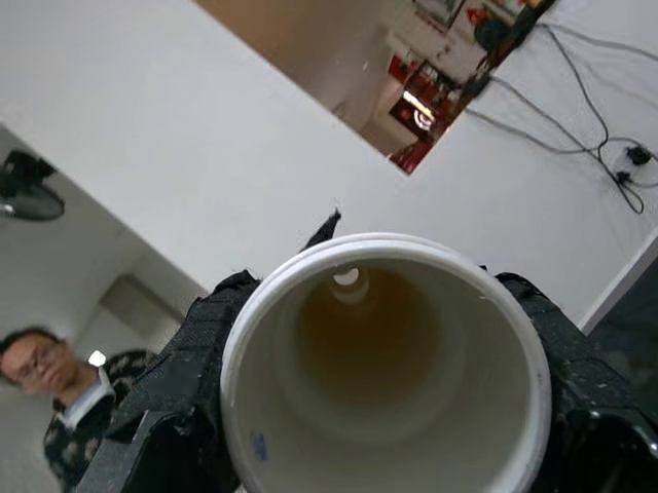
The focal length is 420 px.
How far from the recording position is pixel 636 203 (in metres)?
1.229

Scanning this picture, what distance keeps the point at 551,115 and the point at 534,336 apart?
1399 millimetres

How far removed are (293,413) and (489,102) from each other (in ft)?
4.424

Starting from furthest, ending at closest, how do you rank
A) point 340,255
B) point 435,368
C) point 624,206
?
point 624,206 → point 435,368 → point 340,255

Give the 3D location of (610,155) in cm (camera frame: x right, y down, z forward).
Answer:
(83.5, -25.3, 123.2)

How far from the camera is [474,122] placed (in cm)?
124.7

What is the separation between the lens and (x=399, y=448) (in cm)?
8.4

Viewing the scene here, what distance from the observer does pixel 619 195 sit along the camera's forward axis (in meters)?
1.235

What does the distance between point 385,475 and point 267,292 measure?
0.044 metres

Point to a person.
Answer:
[58, 395]

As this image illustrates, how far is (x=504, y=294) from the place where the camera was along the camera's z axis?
0.203ft

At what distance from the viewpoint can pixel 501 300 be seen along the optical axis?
6.2 centimetres

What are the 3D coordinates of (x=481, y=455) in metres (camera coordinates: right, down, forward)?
(0.026, 0.036, 0.069)

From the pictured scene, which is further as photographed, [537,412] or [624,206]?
[624,206]

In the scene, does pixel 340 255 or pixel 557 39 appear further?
pixel 557 39

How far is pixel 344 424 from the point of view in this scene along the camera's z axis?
0.093 metres

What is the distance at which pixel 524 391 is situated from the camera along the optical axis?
0.064 m
